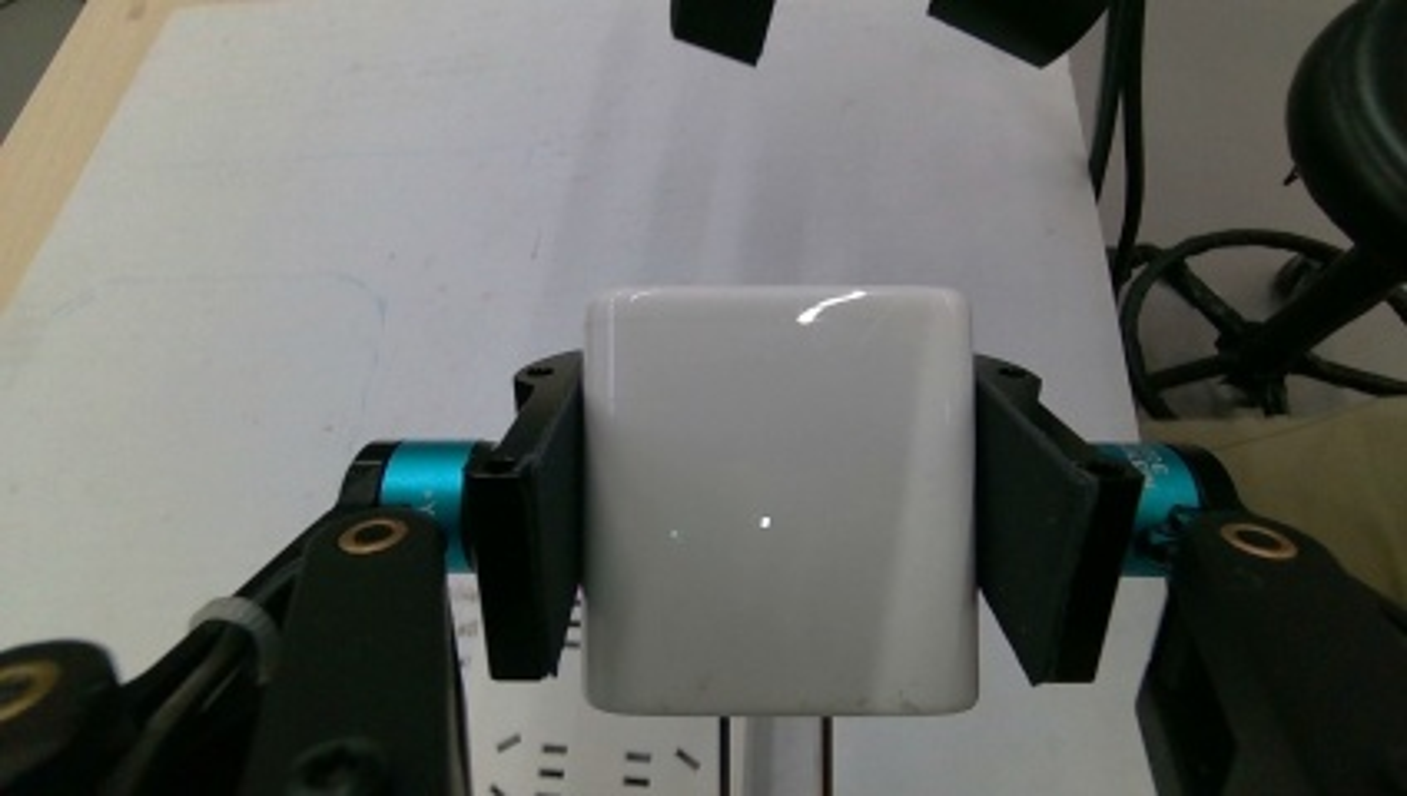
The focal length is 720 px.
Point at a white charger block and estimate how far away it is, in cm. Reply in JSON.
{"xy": [784, 582], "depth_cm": 7.5}
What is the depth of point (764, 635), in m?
0.075
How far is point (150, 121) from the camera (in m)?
0.386
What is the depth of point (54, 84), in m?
0.415
